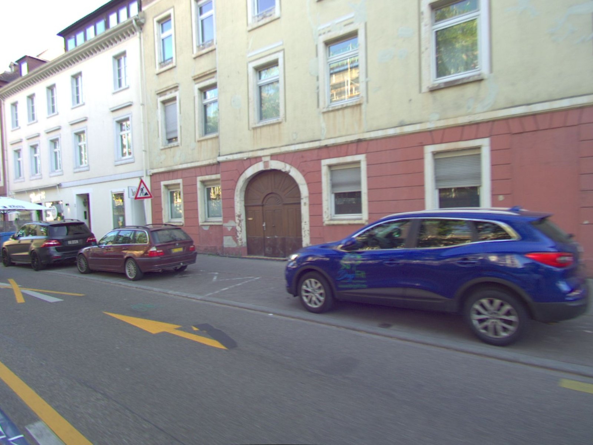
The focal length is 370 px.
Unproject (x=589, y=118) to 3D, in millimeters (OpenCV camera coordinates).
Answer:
(5783, -2005, 7586)

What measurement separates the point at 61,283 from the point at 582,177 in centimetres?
1266

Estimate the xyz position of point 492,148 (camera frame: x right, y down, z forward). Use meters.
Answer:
(4.41, -1.63, 8.57)

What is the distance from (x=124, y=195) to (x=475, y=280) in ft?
55.0

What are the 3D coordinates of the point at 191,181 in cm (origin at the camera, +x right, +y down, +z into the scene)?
(-427, -160, 1481)

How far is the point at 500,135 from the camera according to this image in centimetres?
844

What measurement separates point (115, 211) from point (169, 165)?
5008 mm

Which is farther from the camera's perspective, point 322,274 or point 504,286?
point 322,274

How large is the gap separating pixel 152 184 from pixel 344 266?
13104mm

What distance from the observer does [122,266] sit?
10047 millimetres

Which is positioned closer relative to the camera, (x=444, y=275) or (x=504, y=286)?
(x=504, y=286)

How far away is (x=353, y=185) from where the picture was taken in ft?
35.3

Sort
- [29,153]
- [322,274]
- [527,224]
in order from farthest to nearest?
[29,153], [322,274], [527,224]

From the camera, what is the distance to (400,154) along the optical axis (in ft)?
31.9

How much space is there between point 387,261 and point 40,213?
2479 cm

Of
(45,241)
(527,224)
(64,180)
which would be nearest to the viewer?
(527,224)

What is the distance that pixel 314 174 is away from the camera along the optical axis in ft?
36.9

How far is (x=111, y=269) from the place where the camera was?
10.3 m

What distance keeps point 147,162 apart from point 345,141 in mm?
10114

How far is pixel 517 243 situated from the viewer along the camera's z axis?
14.5 ft

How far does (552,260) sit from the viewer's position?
422 centimetres

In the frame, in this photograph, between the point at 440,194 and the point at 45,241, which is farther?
the point at 45,241

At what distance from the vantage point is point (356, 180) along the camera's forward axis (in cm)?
1071
